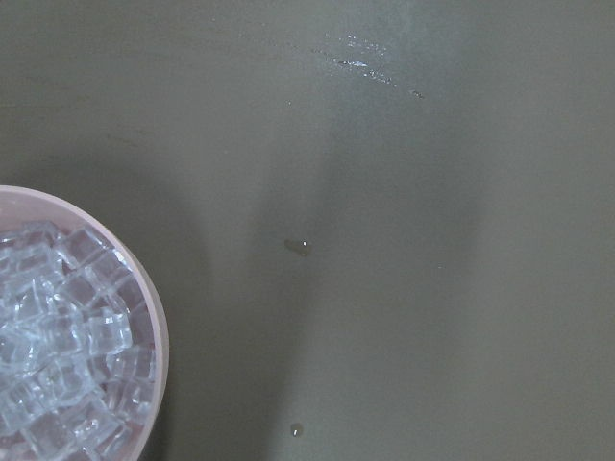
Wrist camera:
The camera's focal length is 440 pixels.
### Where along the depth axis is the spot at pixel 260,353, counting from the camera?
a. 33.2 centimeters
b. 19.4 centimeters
a

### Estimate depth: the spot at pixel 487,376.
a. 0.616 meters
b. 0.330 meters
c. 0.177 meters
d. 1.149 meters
b

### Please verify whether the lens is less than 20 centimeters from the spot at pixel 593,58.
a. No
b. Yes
a

